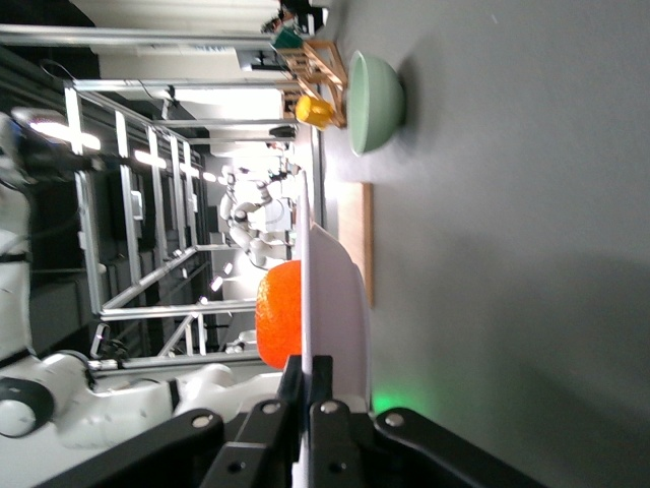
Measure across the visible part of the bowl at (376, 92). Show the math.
Physical size: about 11.4 cm
Edges: (375, 56), (375, 148)
Size in pixels = 148 - 56 = 92 px
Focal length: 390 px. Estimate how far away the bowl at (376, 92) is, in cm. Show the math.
Distance = focal length * physical size / size in pixels = 390 * 11.4 / 92 = 48.3 cm
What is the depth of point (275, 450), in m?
0.097
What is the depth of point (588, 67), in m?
0.206
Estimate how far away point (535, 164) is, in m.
0.252
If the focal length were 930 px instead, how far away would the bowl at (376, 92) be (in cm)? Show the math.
Distance = focal length * physical size / size in pixels = 930 * 11.4 / 92 = 115.2 cm
